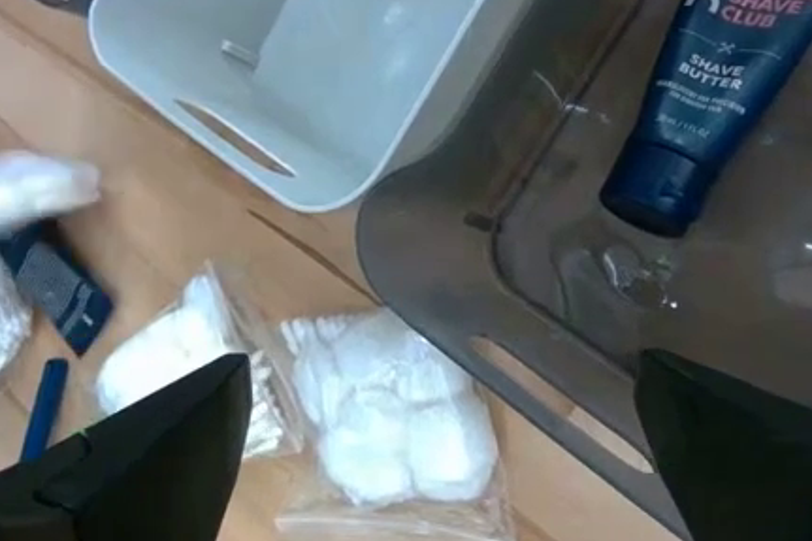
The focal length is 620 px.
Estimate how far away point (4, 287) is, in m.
0.346
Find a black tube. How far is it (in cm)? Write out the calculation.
Pixel: (724, 59)
Edges: (670, 32), (772, 99)
Size in the image = sqrt((772 - 670)**2 + (99 - 32)**2) = 122 px
True size ~ 3.7 cm
Depth = focal length * true size / size in the image = 620 * 3.7 / 122 = 18.8 cm
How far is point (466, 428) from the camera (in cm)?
21.8
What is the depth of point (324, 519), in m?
0.262
